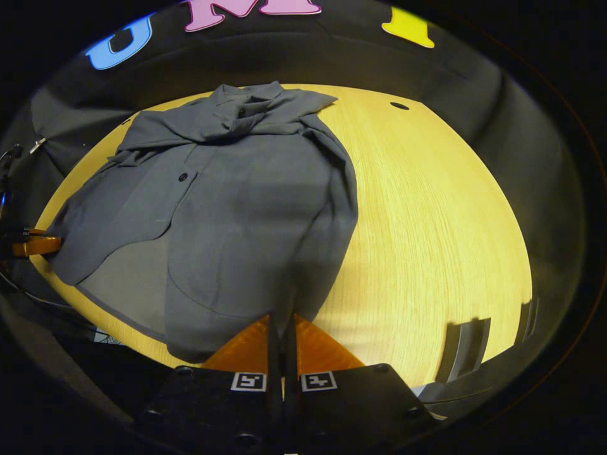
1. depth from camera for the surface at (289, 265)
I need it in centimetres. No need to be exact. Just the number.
17
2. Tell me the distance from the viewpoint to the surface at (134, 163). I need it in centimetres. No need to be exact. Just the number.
27
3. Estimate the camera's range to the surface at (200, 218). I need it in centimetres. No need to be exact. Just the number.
20
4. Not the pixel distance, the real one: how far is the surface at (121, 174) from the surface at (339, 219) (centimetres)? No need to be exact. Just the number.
40
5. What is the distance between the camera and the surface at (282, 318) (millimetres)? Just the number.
141
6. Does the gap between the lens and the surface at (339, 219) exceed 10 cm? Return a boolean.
True
